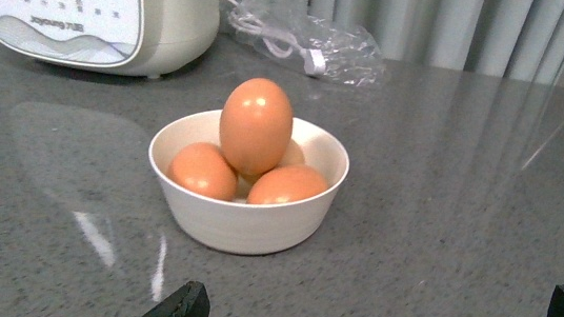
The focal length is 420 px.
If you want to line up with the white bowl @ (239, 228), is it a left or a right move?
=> The side of the gripper that the white bowl is on is the left.
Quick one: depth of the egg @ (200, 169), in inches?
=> The depth of the egg @ (200, 169) is 9.6 in.
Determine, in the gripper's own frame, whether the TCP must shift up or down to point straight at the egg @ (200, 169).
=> For pointing at the egg @ (200, 169), the required vertical shift in the gripper's frame is down.
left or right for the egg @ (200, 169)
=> Measured against the claw, the egg @ (200, 169) lies left.
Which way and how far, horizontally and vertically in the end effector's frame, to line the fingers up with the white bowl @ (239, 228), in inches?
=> The in-plane displacement from the gripper axis to the white bowl @ (239, 228) amounts to 2.4 in left and 2.1 in down.
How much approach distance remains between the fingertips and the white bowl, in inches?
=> The remaining forward travel before the fingers are even with the white bowl is 4.3 in.
